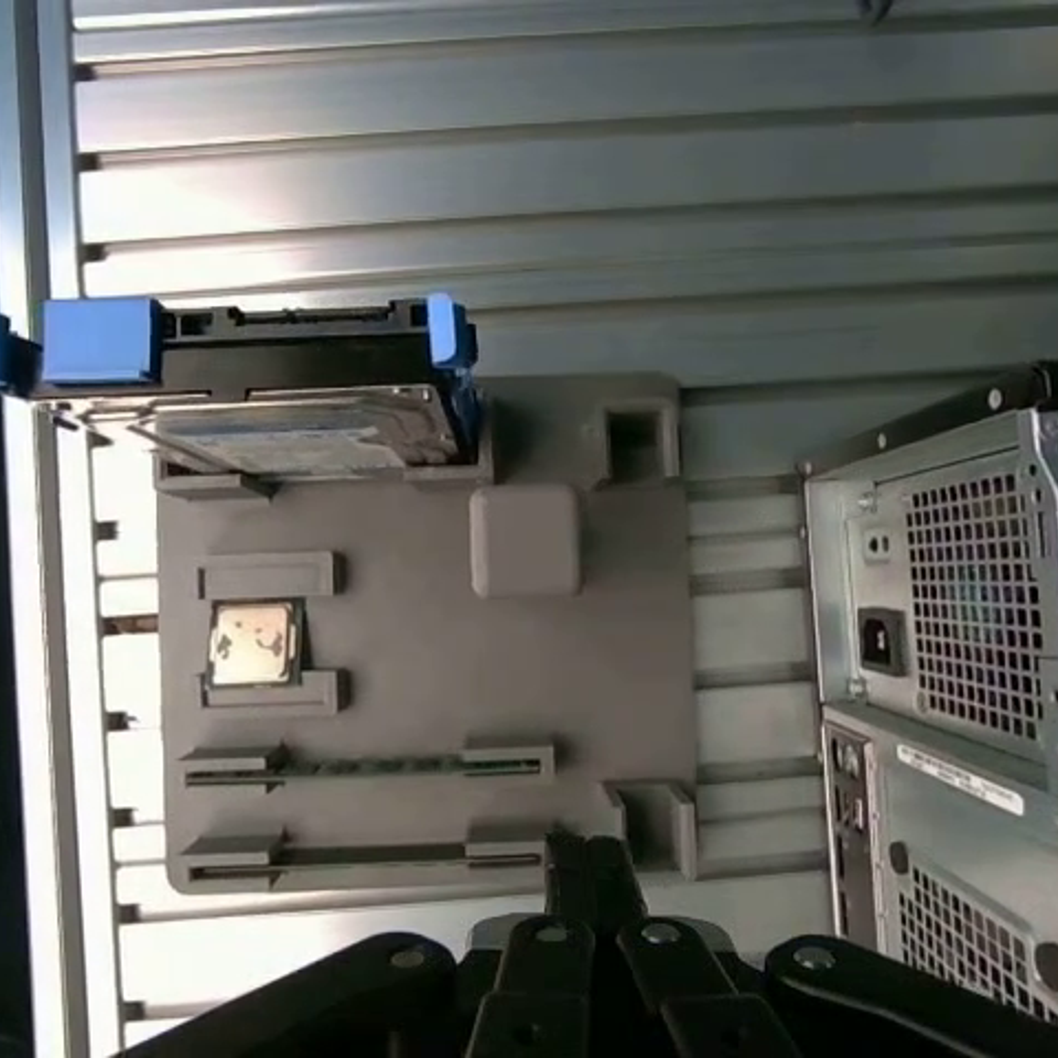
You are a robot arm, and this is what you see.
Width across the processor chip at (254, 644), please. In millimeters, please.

34 millimeters.

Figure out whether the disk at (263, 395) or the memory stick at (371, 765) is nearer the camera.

The disk.

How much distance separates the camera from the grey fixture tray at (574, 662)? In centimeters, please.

36.0 centimeters.

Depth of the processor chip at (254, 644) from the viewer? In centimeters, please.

34.7 centimeters.

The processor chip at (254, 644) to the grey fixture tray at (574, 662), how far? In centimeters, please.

12.9 centimeters.

